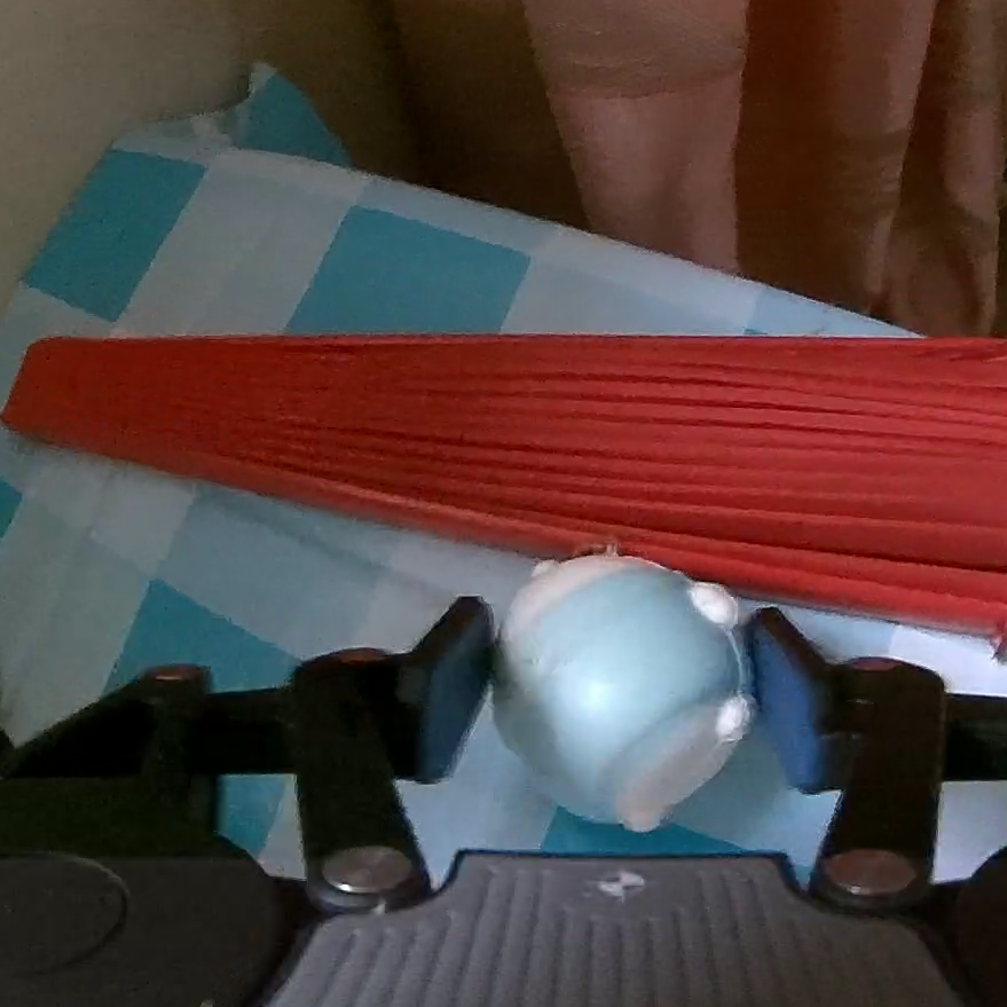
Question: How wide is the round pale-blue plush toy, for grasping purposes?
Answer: 44 mm.

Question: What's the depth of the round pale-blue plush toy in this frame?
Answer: 128 mm.

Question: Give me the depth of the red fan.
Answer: 160 mm.

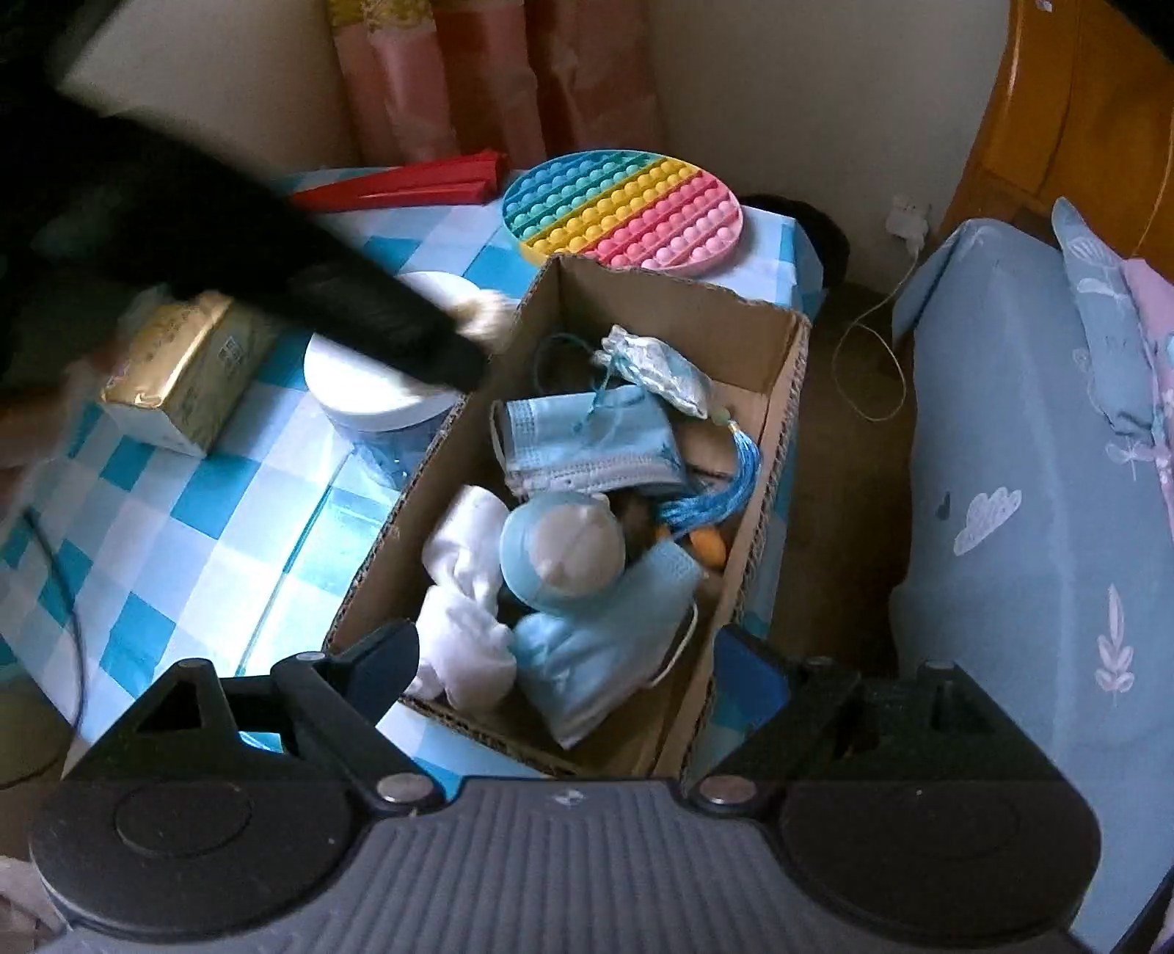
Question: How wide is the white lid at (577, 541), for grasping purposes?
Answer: 33 mm.

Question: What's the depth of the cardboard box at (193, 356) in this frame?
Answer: 265 mm.

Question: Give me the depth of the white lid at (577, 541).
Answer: 182 mm.

